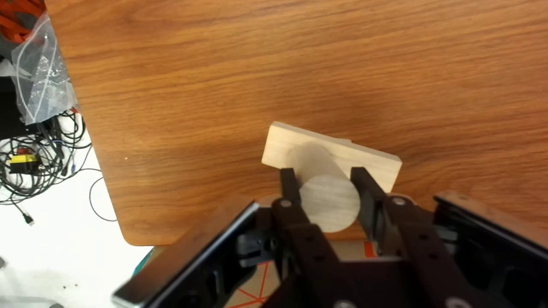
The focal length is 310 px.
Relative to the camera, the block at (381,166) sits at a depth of 20.6 cm.
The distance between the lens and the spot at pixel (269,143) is 22.0 cm.
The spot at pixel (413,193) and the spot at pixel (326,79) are 11.6 cm apart.
